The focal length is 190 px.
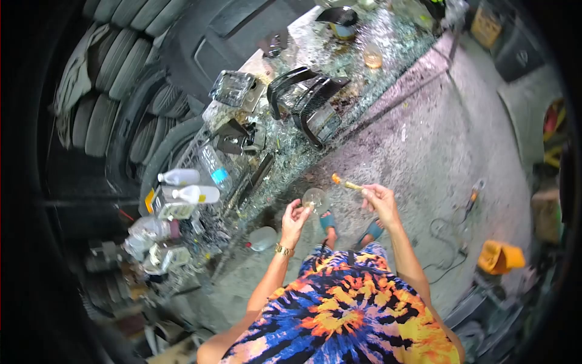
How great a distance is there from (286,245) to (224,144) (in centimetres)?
52.2

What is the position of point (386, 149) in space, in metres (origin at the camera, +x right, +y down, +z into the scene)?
(0.697, -0.219, 1.213)

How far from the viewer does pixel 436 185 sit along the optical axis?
3.385 ft

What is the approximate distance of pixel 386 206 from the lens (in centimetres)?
39.9

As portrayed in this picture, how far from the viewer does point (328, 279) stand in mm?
393

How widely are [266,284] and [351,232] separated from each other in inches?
39.30

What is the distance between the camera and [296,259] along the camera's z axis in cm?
151.4

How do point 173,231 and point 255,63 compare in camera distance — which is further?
point 173,231

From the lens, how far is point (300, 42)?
2.396 ft

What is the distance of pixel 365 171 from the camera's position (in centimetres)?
127.1

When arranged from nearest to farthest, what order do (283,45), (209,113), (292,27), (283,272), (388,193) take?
(388,193), (283,272), (283,45), (292,27), (209,113)

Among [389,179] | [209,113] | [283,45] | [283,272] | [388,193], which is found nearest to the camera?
[388,193]

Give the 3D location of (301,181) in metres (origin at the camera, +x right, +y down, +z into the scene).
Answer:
(0.087, 0.016, 1.434)

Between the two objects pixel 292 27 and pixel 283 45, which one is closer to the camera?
pixel 283 45

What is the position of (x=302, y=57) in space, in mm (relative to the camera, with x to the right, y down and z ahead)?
(59, -569, 733)

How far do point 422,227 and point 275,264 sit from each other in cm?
115.2

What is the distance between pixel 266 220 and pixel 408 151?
4.101 feet

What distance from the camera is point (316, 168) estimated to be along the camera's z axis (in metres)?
1.436

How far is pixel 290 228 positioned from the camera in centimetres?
48.9

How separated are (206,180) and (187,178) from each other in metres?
0.131

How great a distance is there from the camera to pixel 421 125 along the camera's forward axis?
109.1 cm

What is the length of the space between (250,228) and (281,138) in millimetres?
1070

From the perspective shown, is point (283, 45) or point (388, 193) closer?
point (388, 193)
